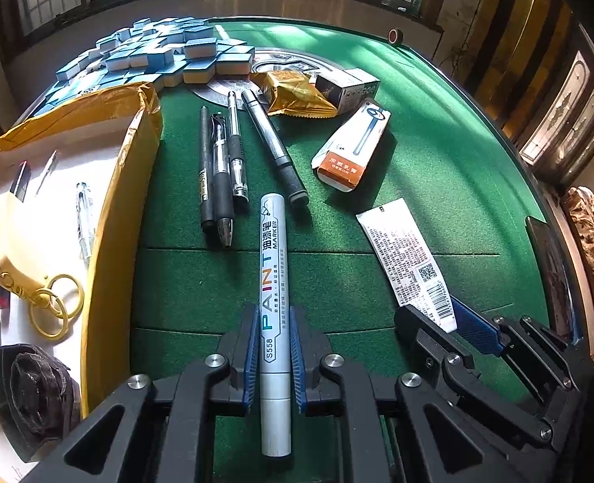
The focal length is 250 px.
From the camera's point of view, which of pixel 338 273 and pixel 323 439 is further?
pixel 338 273

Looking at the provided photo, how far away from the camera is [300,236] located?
0.156 meters

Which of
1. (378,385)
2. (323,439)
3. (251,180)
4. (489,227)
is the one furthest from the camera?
(489,227)

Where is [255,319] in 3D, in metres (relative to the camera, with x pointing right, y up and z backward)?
(-0.018, -0.034, -0.105)

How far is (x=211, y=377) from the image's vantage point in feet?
0.222

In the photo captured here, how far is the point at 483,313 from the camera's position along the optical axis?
0.497ft

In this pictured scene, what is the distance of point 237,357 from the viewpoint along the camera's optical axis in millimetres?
79

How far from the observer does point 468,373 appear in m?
0.078

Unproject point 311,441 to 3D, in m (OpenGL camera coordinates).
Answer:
(0.010, -0.100, -0.098)

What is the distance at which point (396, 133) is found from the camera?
24.2 centimetres

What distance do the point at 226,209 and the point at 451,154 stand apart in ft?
0.863

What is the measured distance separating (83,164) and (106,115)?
5.0 centimetres

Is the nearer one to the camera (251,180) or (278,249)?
(278,249)

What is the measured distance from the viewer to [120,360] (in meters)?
0.082

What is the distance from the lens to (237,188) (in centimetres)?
15.5

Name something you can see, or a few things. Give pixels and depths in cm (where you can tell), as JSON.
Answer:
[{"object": "gold packet", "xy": [297, 95], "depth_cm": 19.8}, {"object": "yellow key holder", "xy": [17, 243]}, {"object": "yellow box", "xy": [129, 173], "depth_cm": 10.8}, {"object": "green felt table", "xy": [429, 173], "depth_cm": 21.7}, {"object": "orange-and-white carton", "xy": [351, 148], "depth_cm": 18.1}, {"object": "dark marker", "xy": [275, 148], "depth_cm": 17.1}]

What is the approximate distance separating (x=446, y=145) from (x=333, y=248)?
22.6cm

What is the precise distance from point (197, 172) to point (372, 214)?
0.417ft
